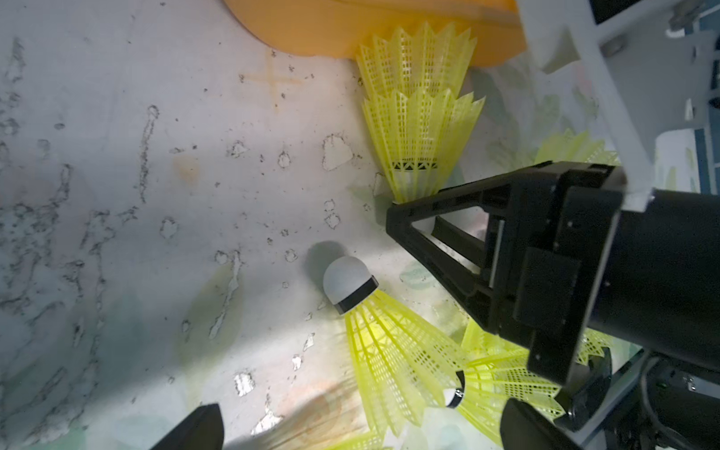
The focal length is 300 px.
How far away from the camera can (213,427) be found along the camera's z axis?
0.09 meters

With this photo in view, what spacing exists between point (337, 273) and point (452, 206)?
2.60 inches

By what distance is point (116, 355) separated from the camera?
0.407ft

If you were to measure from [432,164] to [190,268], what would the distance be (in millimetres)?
130

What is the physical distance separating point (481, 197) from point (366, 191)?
0.08 metres

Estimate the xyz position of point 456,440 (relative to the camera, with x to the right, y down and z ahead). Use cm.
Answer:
(7.0, 14.6, 21.0)

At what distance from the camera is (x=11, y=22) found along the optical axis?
0.12m

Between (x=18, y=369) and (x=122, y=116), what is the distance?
10.0 centimetres

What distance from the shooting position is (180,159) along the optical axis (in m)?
0.14

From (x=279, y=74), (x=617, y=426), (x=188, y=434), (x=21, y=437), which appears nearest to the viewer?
(x=188, y=434)

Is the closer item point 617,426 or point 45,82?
point 45,82

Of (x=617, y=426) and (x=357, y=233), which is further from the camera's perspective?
(x=617, y=426)

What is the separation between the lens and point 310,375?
162 millimetres

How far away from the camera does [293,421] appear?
0.16 metres

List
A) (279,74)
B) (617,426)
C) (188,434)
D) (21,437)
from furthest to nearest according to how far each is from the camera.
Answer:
1. (617,426)
2. (279,74)
3. (21,437)
4. (188,434)

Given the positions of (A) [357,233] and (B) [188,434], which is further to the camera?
(A) [357,233]

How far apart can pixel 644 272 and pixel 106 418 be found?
20.9 cm

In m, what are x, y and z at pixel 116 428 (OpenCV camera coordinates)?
(-0.102, 0.080, 0.122)

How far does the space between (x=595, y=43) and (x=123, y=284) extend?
7.35 inches

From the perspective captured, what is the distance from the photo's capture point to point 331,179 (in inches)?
6.82

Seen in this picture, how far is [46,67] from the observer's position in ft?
0.40

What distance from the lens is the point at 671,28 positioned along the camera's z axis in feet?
0.30

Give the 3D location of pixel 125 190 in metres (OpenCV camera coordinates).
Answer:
(-0.100, -0.014, 0.129)
